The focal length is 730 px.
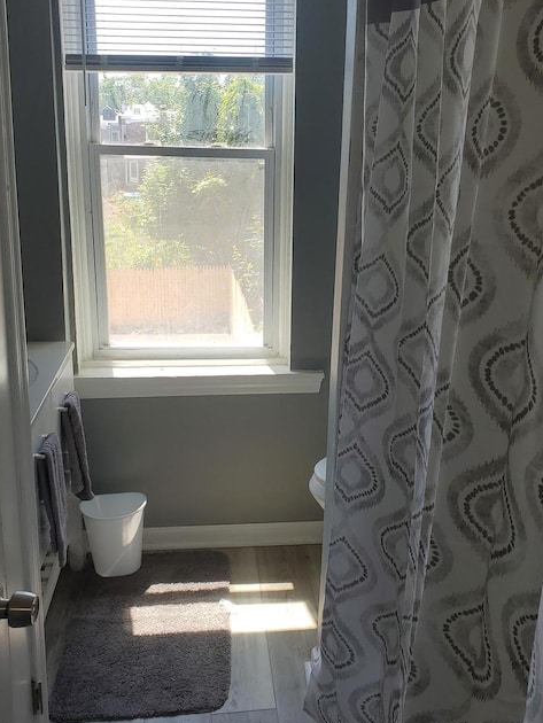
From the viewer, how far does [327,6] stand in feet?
8.09

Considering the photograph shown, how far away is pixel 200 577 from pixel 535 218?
2.18m

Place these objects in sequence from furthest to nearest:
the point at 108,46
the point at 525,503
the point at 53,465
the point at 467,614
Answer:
the point at 108,46 > the point at 53,465 > the point at 467,614 > the point at 525,503

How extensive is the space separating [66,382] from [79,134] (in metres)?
0.89

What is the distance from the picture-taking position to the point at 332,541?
5.45 ft

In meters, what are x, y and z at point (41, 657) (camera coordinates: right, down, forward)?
(-0.55, 0.71, 1.80)

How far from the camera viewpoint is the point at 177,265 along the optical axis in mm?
2788

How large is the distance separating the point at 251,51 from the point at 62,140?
2.41 feet

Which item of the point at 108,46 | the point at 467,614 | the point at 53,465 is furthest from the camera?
the point at 108,46

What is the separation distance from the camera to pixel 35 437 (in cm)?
209

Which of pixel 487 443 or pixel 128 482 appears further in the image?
pixel 128 482

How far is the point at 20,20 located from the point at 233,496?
188 centimetres

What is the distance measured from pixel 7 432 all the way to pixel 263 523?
5.46 ft

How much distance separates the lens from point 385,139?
4.56 feet

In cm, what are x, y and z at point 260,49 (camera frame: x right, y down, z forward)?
(-4, -110, 255)

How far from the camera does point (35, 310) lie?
2678mm

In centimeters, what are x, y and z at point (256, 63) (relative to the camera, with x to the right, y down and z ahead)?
(-5, -105, 255)

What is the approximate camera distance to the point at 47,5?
242cm

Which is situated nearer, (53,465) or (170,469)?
(53,465)

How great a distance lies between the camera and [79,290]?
2779mm

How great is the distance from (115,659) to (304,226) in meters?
1.58

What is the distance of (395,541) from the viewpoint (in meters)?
1.49

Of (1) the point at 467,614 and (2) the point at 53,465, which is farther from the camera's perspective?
(2) the point at 53,465
